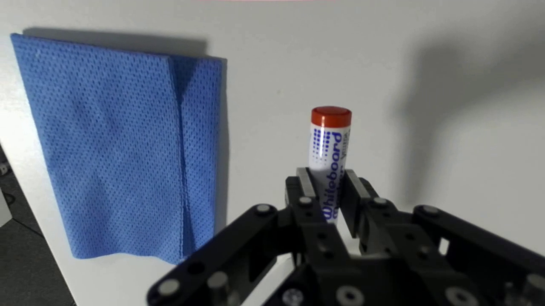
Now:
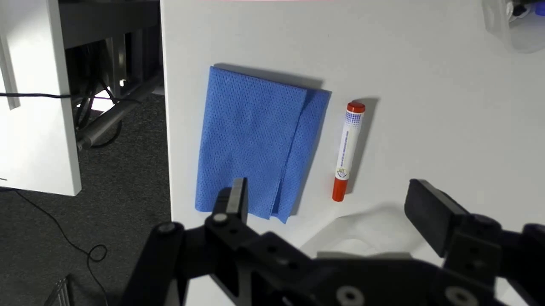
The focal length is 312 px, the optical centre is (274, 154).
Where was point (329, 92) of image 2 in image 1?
[223, 61]
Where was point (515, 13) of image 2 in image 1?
out of view
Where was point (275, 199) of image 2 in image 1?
[183, 237]
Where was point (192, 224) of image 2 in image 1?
[86, 271]
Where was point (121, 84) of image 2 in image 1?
hidden
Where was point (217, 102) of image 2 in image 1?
[39, 93]
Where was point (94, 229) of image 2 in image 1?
hidden
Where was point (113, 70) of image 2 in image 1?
hidden
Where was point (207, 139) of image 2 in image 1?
[48, 153]
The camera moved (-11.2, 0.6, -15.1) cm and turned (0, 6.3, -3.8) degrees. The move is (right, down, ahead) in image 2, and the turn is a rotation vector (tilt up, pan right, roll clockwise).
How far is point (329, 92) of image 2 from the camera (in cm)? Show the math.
Match in image 1: (223, 61)
Lens distortion: small
Corrected for the turn = (223, 61) rotated by (0, -6.3, 3.8) degrees = (194, 54)
Shift in x = 194 − 329 = -135 px
Pixels from centre = 194 − 274 = -80 px
Depth = (focal length × move right − pixels from centre × move ahead) / shift = (312 × (-11.2) − (-80) × (-15.1)) / (-135) = (-3494.4 − 1208) / (-135) = -4702.4 / (-135) = 34.8 cm
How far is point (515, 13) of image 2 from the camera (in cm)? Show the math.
Match in image 1: out of view, so can't triangulate
Estimated depth ≈ 30.4 cm
